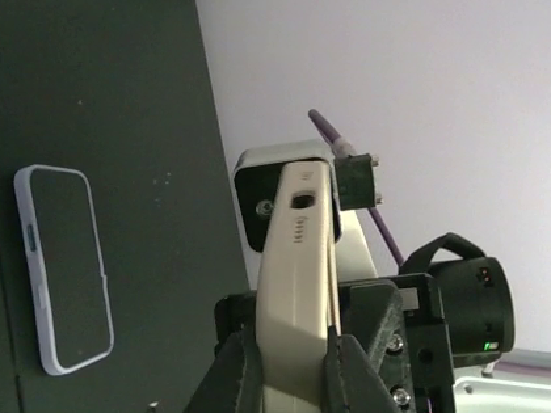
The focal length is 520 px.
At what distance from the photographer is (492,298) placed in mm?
298

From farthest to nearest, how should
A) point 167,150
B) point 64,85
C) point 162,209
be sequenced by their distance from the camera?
point 167,150 > point 162,209 > point 64,85

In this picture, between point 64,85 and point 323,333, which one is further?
point 64,85

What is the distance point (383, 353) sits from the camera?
18.1 centimetres

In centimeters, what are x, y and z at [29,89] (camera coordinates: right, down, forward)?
(-19.3, -9.2, 40.5)

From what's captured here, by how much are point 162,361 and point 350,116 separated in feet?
1.684

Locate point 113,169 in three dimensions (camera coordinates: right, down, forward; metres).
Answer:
(-0.156, -0.036, 0.501)

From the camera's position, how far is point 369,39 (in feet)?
2.796

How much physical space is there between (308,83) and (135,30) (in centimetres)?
34.8

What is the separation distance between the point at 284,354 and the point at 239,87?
85.5 cm

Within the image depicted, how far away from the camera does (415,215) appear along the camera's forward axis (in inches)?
32.43

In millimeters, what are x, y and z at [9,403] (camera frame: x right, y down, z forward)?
(-163, 121, 324)

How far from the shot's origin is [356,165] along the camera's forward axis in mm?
218

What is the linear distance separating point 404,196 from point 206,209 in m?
0.325

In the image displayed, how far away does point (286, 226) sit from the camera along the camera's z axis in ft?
0.390

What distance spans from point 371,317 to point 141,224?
38.1 centimetres

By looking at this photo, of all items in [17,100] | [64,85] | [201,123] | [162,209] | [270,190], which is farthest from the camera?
[201,123]

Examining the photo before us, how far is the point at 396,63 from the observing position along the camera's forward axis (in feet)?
2.754

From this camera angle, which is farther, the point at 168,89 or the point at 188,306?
the point at 168,89

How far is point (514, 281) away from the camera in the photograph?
78.5 cm

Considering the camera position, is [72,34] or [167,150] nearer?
[72,34]

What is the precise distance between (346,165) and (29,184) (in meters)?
0.254

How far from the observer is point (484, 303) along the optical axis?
297 mm
